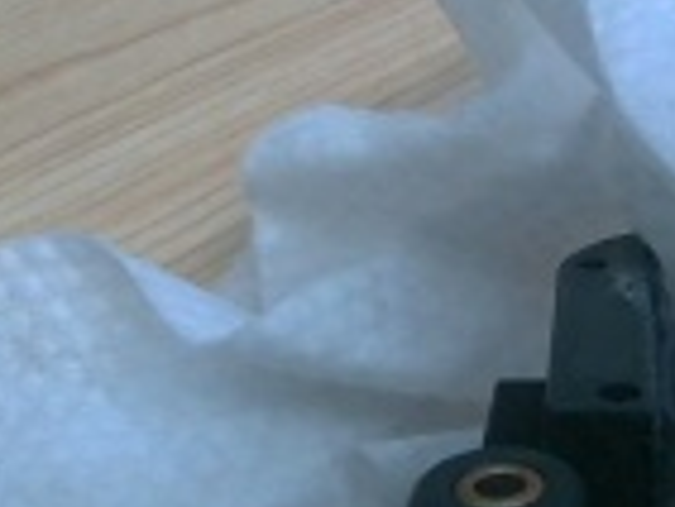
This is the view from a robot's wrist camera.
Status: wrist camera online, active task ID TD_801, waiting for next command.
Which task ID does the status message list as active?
The active task ID is TD_801.

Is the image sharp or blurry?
The image is blurry, with soft edges and little fine detail.

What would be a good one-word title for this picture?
Crumpled

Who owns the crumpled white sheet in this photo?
Can't tell from the photo.

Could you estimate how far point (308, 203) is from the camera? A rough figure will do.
about 125 millimeters

